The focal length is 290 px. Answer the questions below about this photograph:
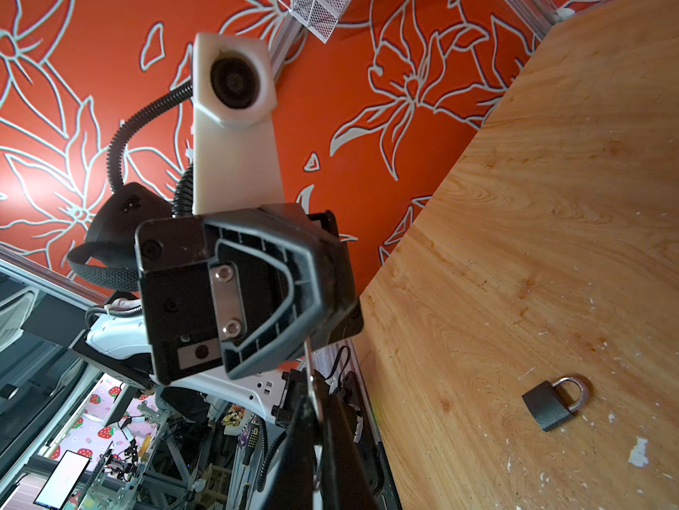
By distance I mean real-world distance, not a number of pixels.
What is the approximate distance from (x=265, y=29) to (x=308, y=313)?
650mm

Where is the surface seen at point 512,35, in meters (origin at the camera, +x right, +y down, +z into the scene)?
(0.362, -0.434, 0.620)

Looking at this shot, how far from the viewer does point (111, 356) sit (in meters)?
0.325

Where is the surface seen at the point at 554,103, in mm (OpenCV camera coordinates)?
(338, -225, 473)

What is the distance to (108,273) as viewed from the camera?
0.186 m

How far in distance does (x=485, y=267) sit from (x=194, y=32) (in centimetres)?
65.2

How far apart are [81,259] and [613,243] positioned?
0.467 meters

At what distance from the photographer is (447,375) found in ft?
1.307

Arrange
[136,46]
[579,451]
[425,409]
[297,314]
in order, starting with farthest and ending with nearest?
[136,46] > [425,409] > [579,451] > [297,314]

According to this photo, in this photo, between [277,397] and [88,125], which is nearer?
[277,397]

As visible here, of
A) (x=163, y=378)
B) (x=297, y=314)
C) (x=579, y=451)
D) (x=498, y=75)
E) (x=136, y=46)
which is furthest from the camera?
(x=498, y=75)

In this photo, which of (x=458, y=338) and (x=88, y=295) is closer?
(x=458, y=338)

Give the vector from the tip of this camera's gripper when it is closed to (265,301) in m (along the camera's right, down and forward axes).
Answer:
(-0.022, -0.030, 0.020)

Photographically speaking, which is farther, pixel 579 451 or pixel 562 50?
pixel 562 50

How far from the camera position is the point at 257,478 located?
68.6 cm

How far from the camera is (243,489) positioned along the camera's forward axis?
0.721 m

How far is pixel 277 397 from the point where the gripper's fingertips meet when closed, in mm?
368

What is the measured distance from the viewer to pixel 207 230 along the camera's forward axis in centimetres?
11.6

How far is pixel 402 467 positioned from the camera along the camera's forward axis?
387 mm

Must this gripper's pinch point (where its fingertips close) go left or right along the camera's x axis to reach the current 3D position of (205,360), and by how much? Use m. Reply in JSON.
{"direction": "left", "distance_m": 0.054}

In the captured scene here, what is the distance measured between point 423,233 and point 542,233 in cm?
24.0

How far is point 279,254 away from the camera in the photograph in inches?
3.20

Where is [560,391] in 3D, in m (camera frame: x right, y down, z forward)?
(0.207, 0.120, 0.289)

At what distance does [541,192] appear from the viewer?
41.4 centimetres

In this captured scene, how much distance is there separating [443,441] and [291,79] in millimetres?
633

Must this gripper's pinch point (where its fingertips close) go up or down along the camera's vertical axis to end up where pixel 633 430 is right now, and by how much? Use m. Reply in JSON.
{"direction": "down", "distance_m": 0.077}

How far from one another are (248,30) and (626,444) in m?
0.737
